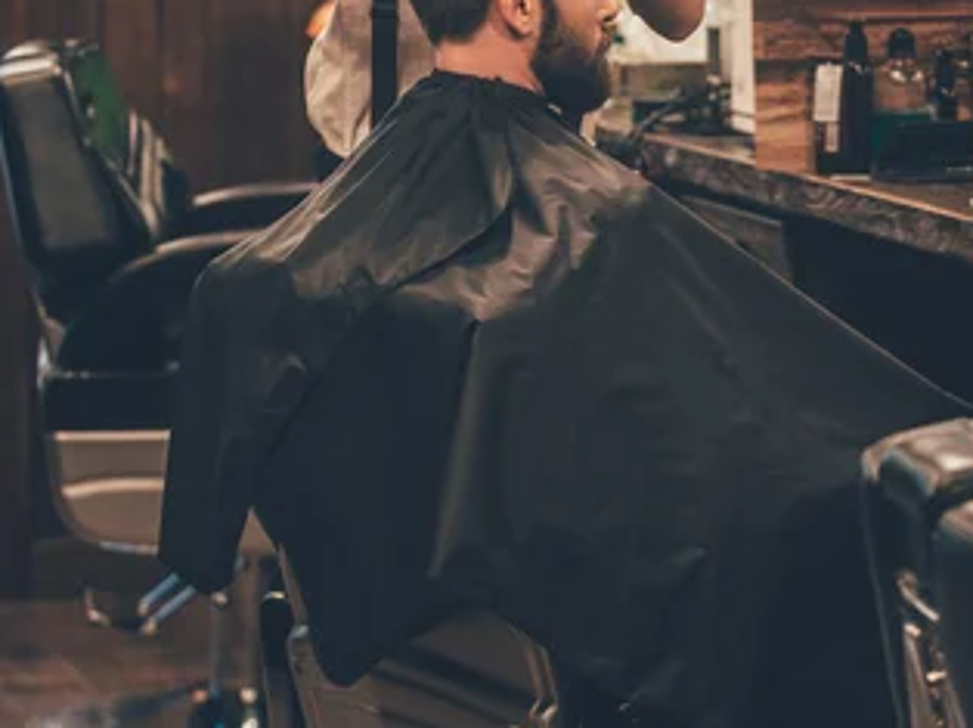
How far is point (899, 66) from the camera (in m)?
3.553
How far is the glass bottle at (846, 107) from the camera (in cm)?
351.2
